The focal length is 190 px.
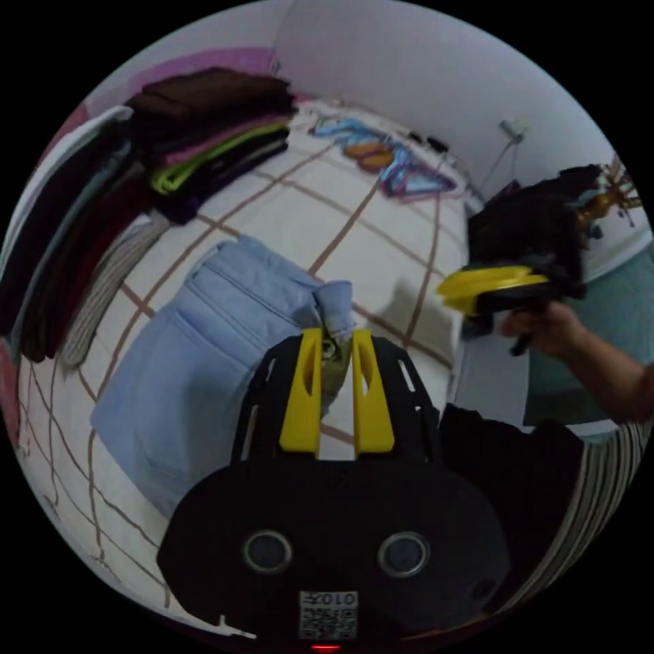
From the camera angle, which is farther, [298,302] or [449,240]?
[449,240]

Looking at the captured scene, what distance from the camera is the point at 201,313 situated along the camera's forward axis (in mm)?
244

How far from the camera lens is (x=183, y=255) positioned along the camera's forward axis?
26.7cm

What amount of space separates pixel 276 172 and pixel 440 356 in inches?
23.19

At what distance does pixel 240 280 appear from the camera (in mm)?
274

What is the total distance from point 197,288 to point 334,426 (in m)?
0.300

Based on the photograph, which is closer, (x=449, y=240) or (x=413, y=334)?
(x=413, y=334)

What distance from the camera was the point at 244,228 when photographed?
12.24 inches

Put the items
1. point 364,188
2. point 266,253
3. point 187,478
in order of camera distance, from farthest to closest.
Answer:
point 364,188, point 266,253, point 187,478

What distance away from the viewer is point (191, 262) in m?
0.269

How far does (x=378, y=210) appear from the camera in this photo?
417 millimetres

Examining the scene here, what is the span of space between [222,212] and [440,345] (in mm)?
532

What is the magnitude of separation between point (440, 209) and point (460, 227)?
96mm

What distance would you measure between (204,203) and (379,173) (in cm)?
52.4

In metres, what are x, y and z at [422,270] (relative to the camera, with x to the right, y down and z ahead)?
(0.215, -0.147, 0.402)

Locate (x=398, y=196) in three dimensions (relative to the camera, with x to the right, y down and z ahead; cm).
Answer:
(20.0, -40.5, 45.8)

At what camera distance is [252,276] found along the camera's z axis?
28.2 centimetres

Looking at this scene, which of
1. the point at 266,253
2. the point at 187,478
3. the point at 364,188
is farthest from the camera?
the point at 364,188

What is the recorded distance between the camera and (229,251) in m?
0.286

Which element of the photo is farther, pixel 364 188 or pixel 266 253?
pixel 364 188

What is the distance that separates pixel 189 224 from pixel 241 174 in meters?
0.192

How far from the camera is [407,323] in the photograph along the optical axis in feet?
1.167

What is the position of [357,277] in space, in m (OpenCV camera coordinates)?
(0.051, -0.106, 0.350)
